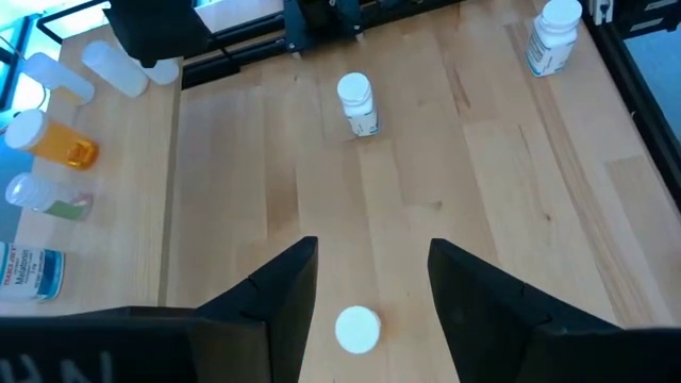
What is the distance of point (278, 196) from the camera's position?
0.489m

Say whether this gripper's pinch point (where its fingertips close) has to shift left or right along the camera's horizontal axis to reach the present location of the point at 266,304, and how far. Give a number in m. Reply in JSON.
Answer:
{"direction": "left", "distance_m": 0.025}

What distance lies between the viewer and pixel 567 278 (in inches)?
14.46

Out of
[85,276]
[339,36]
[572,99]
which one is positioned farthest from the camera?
[339,36]

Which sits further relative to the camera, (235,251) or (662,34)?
(662,34)

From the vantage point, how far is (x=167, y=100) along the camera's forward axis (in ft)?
1.314

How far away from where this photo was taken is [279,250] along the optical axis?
1.516ft

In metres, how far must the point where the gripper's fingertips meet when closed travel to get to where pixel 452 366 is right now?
0.324

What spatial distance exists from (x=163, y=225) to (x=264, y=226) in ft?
0.504

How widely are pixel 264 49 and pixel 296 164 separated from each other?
219mm

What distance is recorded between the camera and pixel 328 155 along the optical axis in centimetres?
49.1

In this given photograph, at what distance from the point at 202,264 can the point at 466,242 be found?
1.164ft

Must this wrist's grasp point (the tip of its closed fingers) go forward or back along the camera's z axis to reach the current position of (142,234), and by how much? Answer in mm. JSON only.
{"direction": "forward", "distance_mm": 236}

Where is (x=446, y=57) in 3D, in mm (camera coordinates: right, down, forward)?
(149, -198, 497)

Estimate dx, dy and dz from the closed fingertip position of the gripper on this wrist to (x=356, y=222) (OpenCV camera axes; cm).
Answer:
(0.7, 1.7, 33.8)

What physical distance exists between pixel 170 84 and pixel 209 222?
0.198 m

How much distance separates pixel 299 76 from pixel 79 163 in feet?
1.060

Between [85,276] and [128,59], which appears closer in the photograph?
[85,276]

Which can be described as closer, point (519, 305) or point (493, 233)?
point (519, 305)

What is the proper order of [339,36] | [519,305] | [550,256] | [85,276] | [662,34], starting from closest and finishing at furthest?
[519,305] < [85,276] < [550,256] < [339,36] < [662,34]

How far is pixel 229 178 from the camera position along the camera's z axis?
1.707 ft

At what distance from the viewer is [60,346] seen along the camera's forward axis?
0.036m

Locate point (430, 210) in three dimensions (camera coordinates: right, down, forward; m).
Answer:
(0.108, 0.019, 0.429)

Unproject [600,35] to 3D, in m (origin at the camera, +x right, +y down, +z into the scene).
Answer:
(0.339, -0.210, 0.449)

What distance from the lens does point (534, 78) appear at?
0.454m

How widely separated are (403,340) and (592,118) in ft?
1.154

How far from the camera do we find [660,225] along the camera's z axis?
363mm
